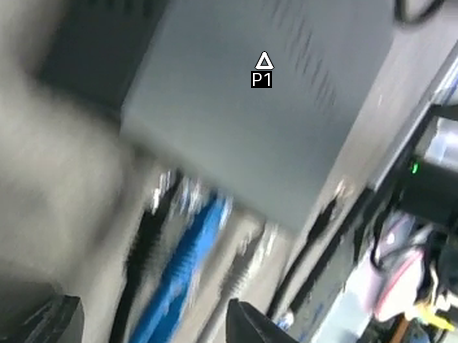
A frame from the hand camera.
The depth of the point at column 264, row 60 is 13.8 centimetres.
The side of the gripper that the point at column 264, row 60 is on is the right.
